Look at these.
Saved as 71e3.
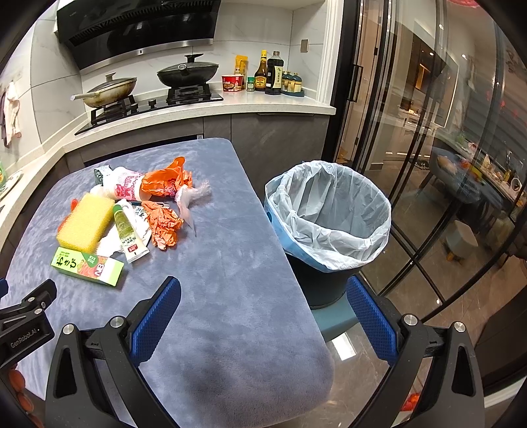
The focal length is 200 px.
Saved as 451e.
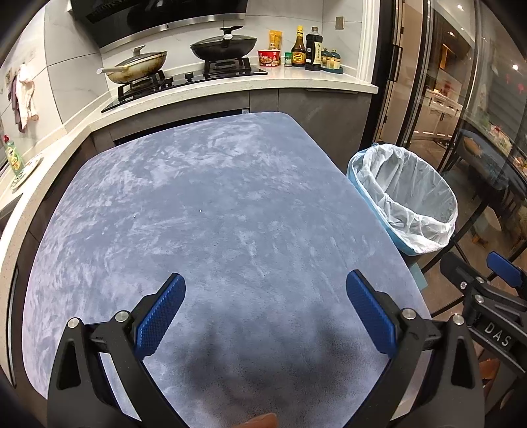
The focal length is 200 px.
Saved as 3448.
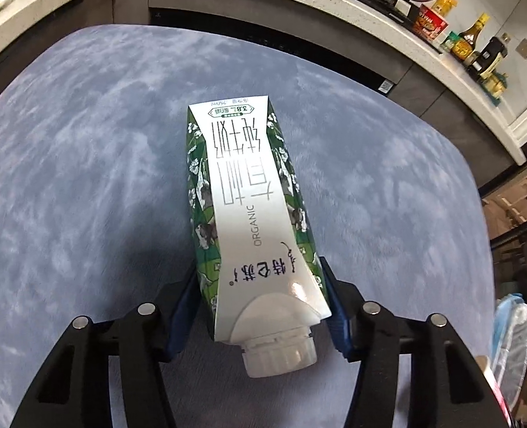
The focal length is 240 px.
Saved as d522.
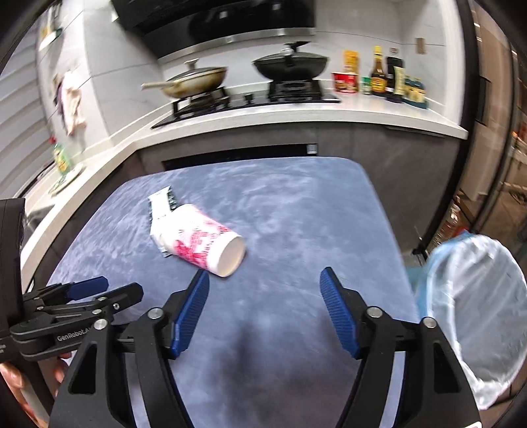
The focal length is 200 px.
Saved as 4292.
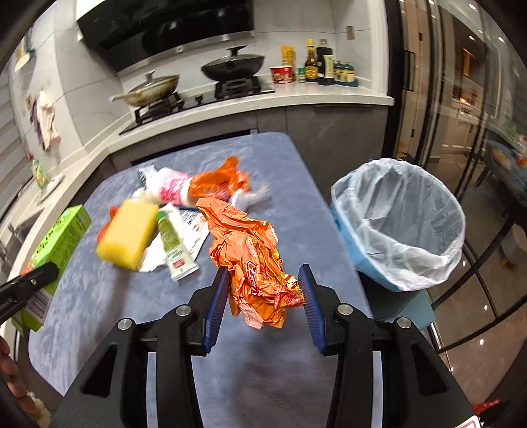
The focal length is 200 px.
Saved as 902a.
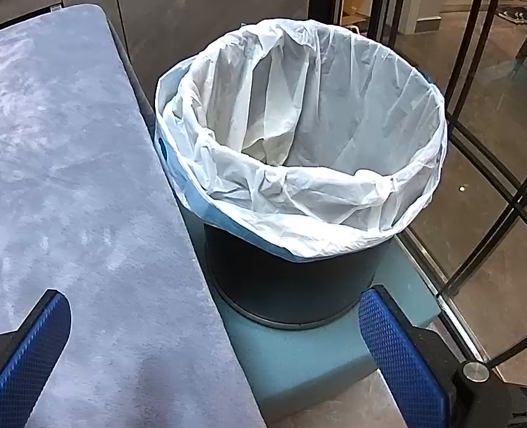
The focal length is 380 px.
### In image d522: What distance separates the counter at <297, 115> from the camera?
56.0 cm from the camera.

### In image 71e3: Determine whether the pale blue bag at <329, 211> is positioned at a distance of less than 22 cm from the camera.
no

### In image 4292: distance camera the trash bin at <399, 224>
Estimated at 43.3 cm.

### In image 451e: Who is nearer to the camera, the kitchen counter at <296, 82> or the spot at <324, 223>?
The spot at <324, 223> is in front.

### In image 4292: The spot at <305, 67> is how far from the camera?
90.5 cm.

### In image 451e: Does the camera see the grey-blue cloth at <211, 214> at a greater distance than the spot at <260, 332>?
yes

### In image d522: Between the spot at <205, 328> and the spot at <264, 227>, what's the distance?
About 15.8 cm apart.

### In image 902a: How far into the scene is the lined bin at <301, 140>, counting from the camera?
The lined bin at <301, 140> sits about 51.5 cm away.

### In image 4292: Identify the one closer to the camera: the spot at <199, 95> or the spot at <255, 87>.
Closer: the spot at <255, 87>

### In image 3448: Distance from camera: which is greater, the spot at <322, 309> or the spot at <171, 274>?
Looks like the spot at <171, 274>.

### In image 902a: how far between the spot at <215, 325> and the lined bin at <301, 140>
Just about 35.7 cm.

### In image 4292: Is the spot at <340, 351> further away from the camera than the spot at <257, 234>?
no

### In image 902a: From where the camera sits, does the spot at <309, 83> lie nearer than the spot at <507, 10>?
yes

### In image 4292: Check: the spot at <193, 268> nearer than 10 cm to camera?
no

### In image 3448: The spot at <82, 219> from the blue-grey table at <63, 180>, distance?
I get 3.8 cm.

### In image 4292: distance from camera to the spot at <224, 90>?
Looks like 86.6 cm.

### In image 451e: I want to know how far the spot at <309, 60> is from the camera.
83.9 cm, roughly.

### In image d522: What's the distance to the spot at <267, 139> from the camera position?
About 64.0 cm.

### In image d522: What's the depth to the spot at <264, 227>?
Roughly 29.0 cm from the viewpoint.

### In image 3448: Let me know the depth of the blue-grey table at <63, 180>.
It's 12.4 cm away.

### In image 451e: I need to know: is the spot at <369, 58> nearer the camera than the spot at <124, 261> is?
no

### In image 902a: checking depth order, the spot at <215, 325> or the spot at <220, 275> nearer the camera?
That's the spot at <215, 325>.

